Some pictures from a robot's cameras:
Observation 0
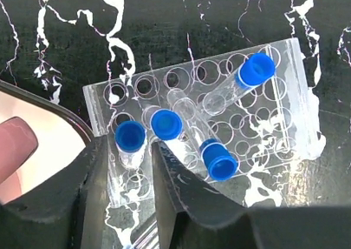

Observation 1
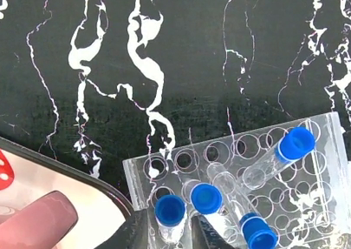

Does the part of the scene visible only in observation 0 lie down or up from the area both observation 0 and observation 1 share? Down.
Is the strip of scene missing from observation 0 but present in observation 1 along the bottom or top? Top.
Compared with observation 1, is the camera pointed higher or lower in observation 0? Lower.
